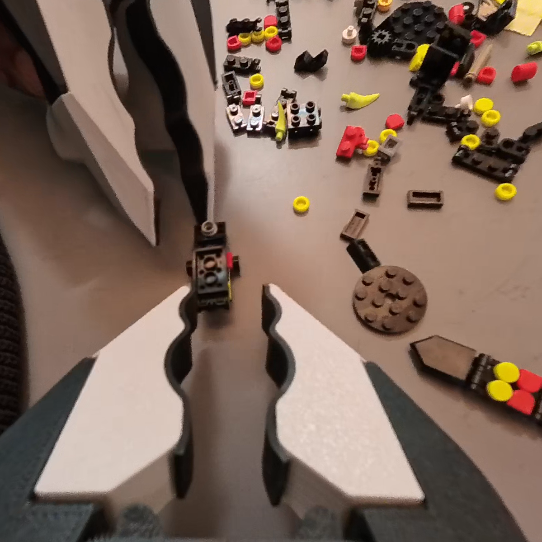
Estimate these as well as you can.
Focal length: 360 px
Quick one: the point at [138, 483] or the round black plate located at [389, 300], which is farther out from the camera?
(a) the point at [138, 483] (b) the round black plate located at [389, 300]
(b)

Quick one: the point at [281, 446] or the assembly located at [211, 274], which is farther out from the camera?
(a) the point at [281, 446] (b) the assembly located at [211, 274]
(b)

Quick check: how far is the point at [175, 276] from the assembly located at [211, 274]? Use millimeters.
26 mm.

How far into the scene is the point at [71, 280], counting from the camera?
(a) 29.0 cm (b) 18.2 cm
(b)

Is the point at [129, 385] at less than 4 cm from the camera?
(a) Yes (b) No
(b)

